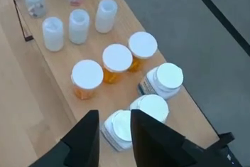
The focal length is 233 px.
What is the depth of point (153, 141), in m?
0.08
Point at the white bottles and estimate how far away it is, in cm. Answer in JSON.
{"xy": [153, 99], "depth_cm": 30.8}
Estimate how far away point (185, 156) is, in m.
0.06
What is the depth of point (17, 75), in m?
0.54
